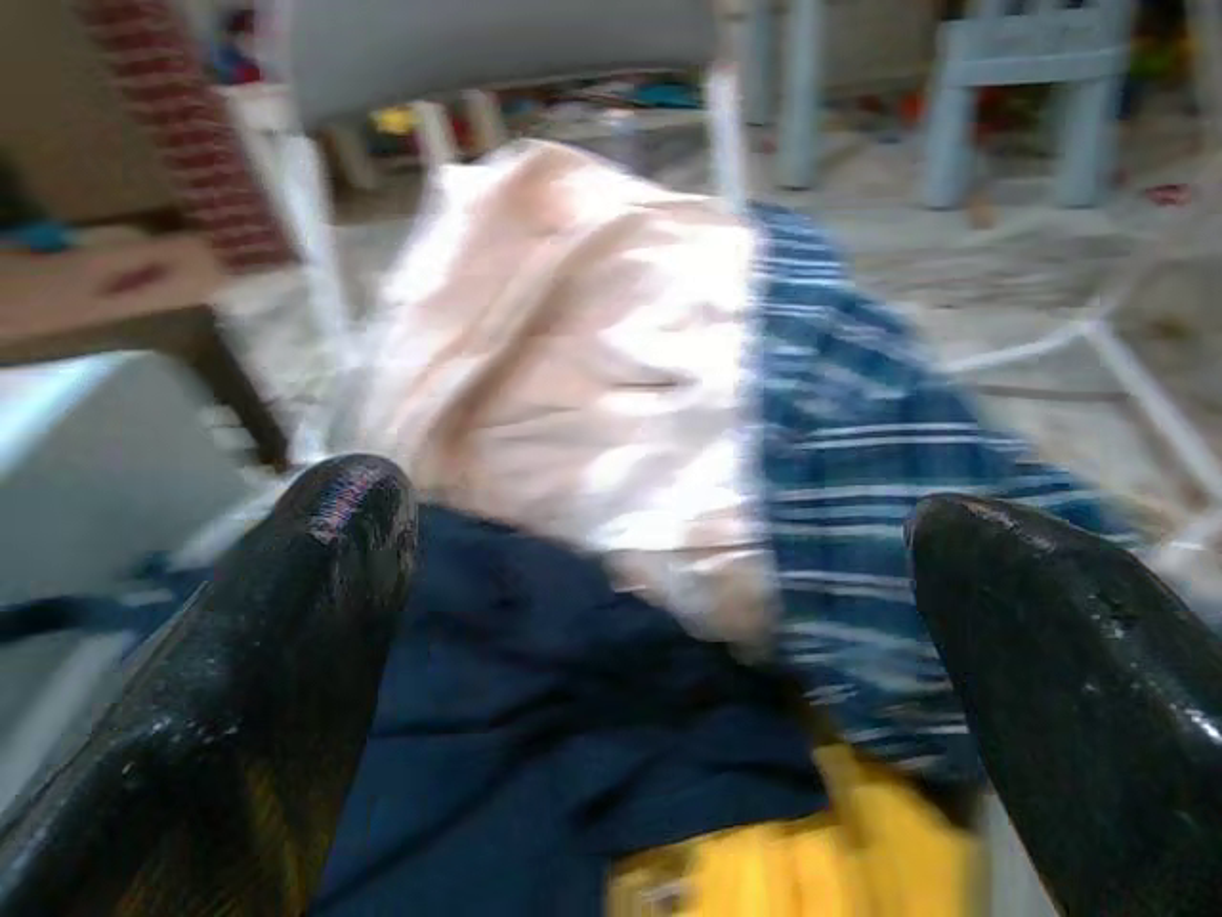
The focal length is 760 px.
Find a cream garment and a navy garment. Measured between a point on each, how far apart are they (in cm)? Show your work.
Cream garment: at (558, 392), depth ~ 28.8 cm
Navy garment: at (558, 734), depth ~ 25.1 cm
Offset in the image plane ~ 11.6 cm
Depth offset = 28.8 - 25.1 = 3.7 cm
Distance = sqrt(offset in the image plane**2 + depth offset**2) = sqrt(11.6**2 + 3.7**2) = 12.2 cm
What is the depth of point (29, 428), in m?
0.349
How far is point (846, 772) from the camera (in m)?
0.248
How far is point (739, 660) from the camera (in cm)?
25.9
